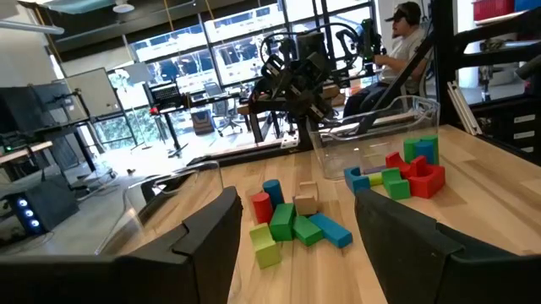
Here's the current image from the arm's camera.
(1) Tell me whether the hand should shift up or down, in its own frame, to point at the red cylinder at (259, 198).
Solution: down
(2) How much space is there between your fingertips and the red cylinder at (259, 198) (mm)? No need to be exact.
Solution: 325
